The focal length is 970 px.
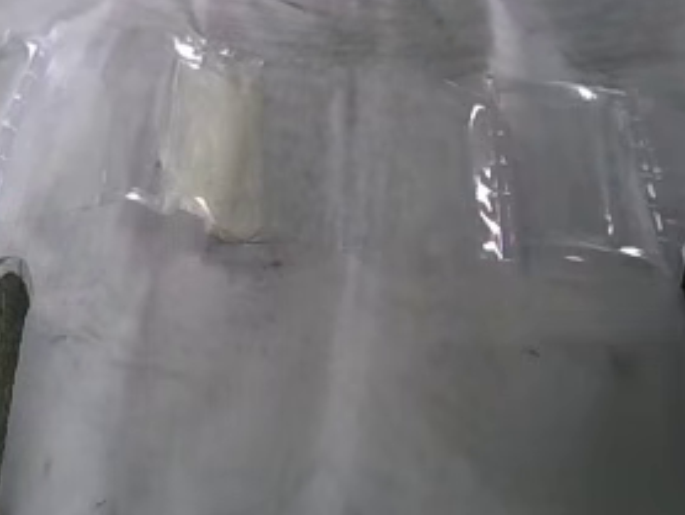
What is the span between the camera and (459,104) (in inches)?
4.73

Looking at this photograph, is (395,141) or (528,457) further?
(395,141)

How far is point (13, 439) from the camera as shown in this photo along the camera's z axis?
93 mm

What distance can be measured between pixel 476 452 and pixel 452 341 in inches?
0.46

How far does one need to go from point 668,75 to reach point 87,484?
0.085 meters

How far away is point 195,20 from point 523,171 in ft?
0.152

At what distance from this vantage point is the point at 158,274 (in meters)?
0.102

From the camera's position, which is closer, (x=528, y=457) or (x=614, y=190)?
(x=528, y=457)

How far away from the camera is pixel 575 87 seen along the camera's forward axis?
124 mm

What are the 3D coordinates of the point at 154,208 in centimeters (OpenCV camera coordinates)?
(-2.1, -0.6, 10.6)

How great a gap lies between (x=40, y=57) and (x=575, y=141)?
67 millimetres

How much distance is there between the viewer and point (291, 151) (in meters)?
0.112

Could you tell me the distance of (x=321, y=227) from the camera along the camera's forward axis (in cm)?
10.7

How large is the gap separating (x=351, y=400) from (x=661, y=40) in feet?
0.219

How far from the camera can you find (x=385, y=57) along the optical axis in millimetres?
123

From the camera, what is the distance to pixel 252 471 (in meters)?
0.090

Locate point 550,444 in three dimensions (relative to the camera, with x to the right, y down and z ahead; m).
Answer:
(0.019, 0.017, 0.093)

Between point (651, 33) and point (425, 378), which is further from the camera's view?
point (651, 33)

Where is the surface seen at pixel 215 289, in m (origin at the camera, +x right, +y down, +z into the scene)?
(-0.013, 0.003, 0.102)

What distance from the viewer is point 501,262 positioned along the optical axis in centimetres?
10.5
